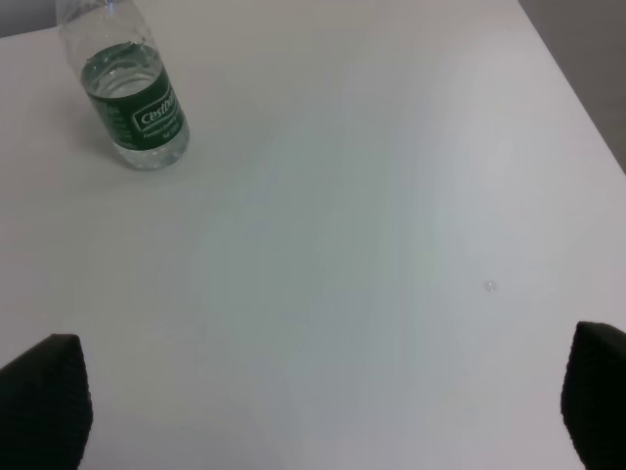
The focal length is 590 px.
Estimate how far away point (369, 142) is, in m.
0.480
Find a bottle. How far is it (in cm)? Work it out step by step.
Location: (131, 104)
Opposite edges: (86, 94), (163, 62)
Size in pixels = √((163 - 86)² + (94 - 62)²) = 83 px
Physical size ≈ 5.8 cm
Distance = focal length × physical size / size in pixels = 590 × 5.8 / 83 = 41.2 cm
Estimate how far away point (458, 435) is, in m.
0.338
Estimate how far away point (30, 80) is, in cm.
55.9
